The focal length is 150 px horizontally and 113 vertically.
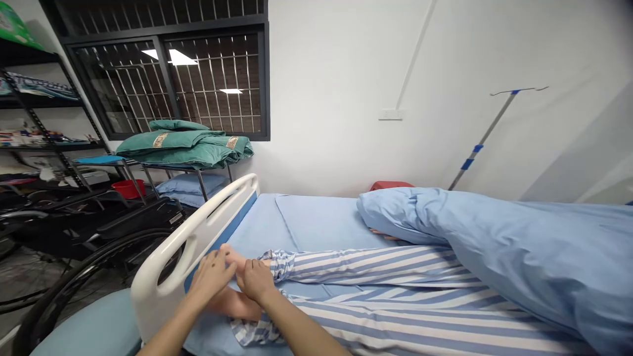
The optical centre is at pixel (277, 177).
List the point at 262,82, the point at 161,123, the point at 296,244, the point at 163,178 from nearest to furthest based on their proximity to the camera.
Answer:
the point at 296,244 < the point at 161,123 < the point at 262,82 < the point at 163,178

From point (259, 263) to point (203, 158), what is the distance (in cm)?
80.5

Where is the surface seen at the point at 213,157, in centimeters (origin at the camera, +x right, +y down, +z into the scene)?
(-42.8, -17.6, 103.0)

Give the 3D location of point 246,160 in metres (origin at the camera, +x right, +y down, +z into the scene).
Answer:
(-0.320, -0.235, 1.591)

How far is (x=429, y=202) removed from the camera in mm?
561

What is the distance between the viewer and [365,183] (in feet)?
4.29

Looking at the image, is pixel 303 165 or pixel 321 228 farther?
pixel 303 165

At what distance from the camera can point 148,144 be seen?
1111 millimetres

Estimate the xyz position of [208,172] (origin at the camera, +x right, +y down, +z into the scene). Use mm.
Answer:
(-800, -76, 1786)

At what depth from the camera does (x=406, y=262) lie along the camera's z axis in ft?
1.62

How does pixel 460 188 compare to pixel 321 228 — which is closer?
pixel 321 228

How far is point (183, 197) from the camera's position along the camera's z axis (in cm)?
146.8

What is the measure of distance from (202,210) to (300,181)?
900 mm

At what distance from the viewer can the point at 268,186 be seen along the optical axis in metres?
1.43

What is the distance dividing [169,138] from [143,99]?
104.6cm

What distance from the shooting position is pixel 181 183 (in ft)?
4.71

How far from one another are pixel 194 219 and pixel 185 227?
0.119 ft

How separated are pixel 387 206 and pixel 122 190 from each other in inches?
90.66

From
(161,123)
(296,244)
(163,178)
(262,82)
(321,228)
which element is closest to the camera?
(296,244)

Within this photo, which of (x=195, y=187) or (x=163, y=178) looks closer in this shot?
(x=195, y=187)

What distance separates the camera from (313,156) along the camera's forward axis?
1261mm

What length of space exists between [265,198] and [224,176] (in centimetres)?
77.1

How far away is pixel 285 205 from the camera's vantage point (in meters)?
1.00
